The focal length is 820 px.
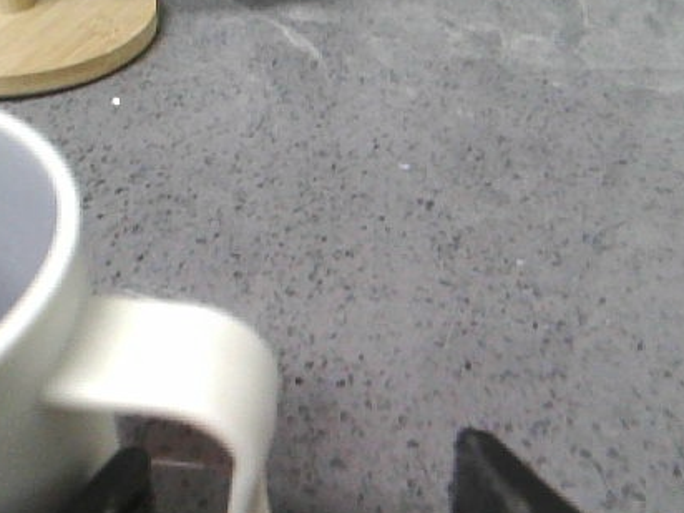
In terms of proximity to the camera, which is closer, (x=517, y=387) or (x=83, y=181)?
(x=517, y=387)

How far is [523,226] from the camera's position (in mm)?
268

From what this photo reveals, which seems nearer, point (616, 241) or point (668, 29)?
point (616, 241)

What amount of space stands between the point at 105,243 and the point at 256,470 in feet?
0.54

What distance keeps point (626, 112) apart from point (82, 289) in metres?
0.27

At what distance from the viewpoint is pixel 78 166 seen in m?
0.28

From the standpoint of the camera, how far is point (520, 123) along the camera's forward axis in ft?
1.05

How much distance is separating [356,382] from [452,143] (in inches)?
4.92

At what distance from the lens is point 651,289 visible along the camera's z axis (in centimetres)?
24.7

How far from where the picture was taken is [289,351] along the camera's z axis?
220mm

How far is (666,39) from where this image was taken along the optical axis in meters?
0.38

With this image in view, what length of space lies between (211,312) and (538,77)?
0.27 meters

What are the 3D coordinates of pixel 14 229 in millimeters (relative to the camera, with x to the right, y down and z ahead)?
(-52, -4, 128)

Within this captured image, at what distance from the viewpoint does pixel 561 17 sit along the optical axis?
1.299 feet

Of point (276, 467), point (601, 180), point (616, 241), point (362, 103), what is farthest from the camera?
point (362, 103)

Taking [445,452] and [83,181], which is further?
[83,181]

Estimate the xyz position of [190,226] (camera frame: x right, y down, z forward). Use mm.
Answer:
(-49, -10, 261)

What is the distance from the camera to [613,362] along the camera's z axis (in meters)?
0.22

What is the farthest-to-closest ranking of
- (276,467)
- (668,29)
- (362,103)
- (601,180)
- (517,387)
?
(668,29) → (362,103) → (601,180) → (517,387) → (276,467)

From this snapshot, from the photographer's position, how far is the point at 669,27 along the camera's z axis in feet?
1.28

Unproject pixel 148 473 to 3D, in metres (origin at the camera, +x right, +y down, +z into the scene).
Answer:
(-0.024, 0.028, 0.102)

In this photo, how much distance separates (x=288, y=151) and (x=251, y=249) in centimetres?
5.7

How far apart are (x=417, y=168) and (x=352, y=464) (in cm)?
13.0
